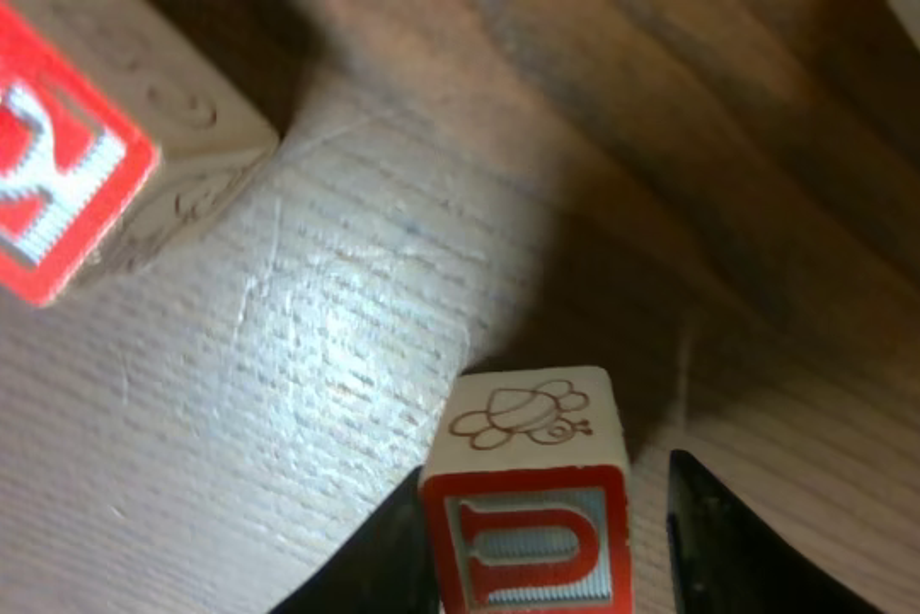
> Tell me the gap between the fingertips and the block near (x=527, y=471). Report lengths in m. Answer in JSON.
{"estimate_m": 0.02}
